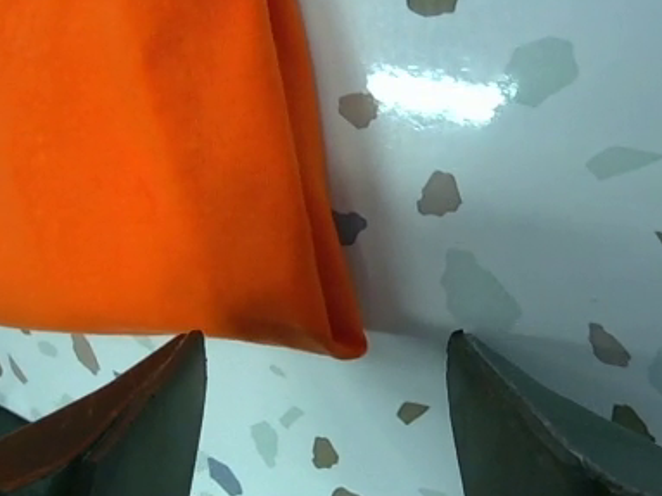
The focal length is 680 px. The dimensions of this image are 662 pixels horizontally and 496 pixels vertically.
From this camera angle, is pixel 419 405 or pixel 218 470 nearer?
pixel 419 405

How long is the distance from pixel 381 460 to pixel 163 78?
0.11 m

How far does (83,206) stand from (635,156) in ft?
0.41

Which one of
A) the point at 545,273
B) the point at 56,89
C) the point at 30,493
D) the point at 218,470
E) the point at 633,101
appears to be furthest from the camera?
the point at 218,470

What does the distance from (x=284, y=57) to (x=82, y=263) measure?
0.08 metres

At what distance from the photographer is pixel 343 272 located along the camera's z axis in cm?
15.4

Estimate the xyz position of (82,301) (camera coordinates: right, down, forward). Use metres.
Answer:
(-0.067, 0.015, 0.183)

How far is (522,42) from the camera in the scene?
0.12 metres

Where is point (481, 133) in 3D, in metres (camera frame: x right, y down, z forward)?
(0.028, -0.022, 0.129)

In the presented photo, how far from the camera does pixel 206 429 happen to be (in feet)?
0.71

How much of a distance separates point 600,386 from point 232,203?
8.4 centimetres

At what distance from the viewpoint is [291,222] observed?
14.1 centimetres

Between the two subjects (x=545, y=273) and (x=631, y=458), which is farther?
(x=545, y=273)

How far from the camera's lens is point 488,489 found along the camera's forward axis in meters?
0.11

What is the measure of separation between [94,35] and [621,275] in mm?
117

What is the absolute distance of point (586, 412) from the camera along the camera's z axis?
97mm

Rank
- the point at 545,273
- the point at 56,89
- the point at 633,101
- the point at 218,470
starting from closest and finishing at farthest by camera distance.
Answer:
the point at 633,101
the point at 545,273
the point at 56,89
the point at 218,470

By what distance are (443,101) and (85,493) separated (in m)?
0.09

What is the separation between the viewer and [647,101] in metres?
0.11

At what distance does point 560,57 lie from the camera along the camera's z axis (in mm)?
116

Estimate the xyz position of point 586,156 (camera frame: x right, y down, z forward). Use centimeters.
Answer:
(4.5, -1.6, 12.0)

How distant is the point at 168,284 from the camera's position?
16.0cm

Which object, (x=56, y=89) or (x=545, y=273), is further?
(x=56, y=89)
